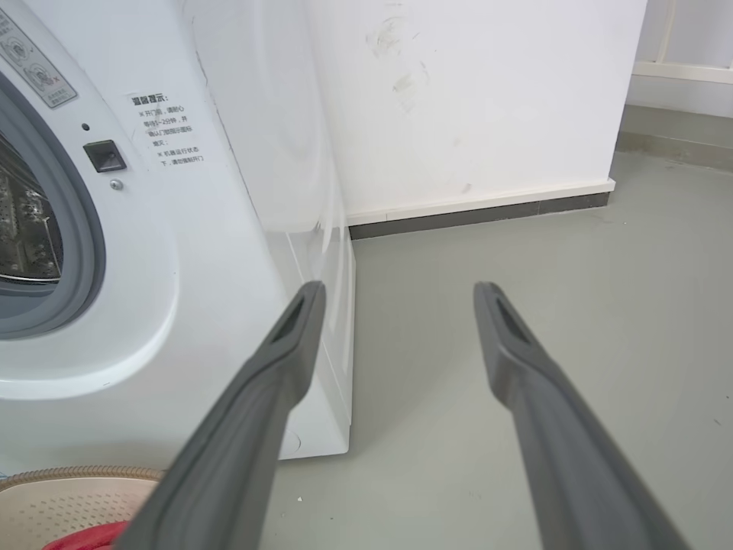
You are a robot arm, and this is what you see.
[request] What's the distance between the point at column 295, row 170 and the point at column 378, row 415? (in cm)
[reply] About 40.5 cm apart.
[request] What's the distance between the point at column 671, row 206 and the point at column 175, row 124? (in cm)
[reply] About 112.3 cm apart.
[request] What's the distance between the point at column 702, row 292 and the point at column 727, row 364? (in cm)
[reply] About 18.1 cm apart.
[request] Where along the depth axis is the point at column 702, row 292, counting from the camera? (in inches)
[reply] It's roughly 26.9 in from the lens.
